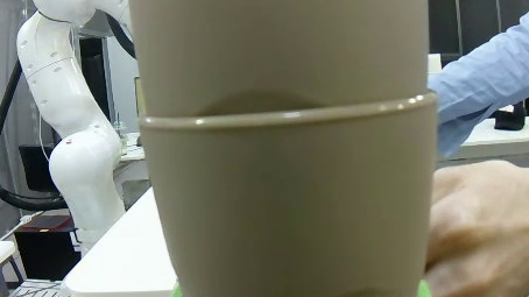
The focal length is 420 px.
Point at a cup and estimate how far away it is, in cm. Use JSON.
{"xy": [293, 211], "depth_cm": 8.3}
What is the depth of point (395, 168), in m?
0.085
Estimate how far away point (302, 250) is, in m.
0.086
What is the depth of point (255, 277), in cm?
8.9
